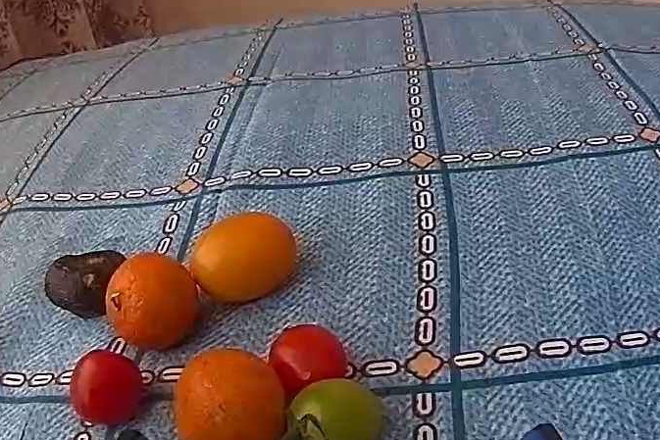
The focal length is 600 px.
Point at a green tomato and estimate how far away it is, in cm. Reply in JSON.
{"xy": [334, 419], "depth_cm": 17.5}
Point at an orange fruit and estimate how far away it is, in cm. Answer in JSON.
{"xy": [231, 411], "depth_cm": 17.4}
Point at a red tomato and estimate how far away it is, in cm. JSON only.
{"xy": [106, 380], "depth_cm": 20.1}
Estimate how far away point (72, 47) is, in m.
0.794
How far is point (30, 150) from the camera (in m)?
0.372
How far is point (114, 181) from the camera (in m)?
0.333
